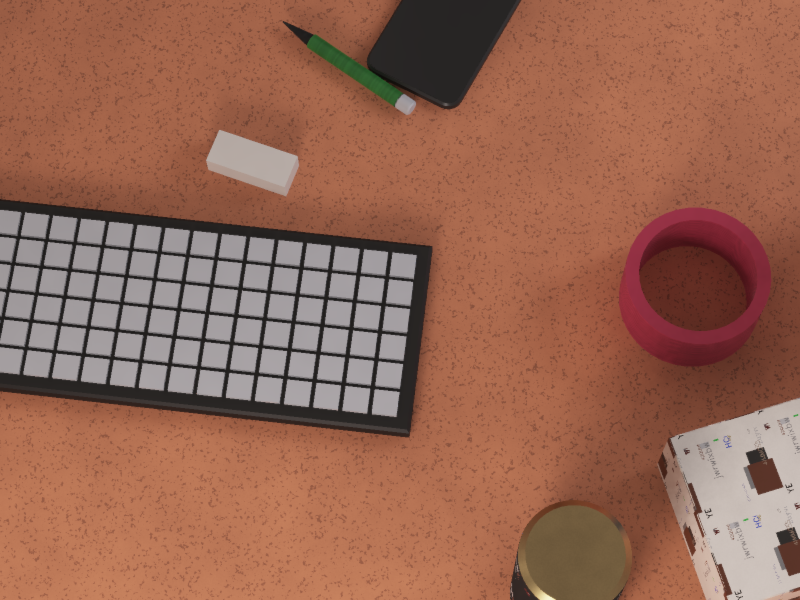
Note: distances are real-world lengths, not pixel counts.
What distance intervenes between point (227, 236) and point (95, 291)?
0.309ft

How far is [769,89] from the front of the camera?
1.40 metres

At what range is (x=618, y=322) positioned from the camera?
1.34 meters

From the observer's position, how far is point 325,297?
1337 millimetres

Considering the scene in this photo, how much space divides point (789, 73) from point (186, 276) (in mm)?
438

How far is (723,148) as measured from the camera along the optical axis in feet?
4.54

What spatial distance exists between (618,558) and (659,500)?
0.470 ft

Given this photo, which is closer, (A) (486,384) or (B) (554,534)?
(B) (554,534)

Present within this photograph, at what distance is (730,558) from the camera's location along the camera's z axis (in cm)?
122.3

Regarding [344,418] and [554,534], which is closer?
[554,534]

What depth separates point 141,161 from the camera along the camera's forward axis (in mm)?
1386

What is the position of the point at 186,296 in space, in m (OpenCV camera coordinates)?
(-0.140, -0.002, 1.335)

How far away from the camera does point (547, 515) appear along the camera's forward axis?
1.18 m

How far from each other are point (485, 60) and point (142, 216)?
0.26 m

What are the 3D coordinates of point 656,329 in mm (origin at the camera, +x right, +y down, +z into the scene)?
(163, 19, 1291)

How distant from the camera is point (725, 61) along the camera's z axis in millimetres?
1406

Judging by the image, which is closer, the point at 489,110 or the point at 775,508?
the point at 775,508
